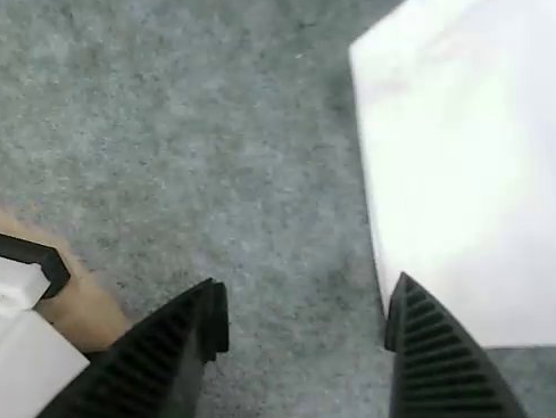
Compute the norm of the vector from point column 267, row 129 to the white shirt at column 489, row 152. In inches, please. Straight line: 2.5 inches.
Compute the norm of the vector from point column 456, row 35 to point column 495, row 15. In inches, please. Straight line: 0.4 inches.
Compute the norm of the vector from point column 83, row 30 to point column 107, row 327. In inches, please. Straight line: 4.2 inches.
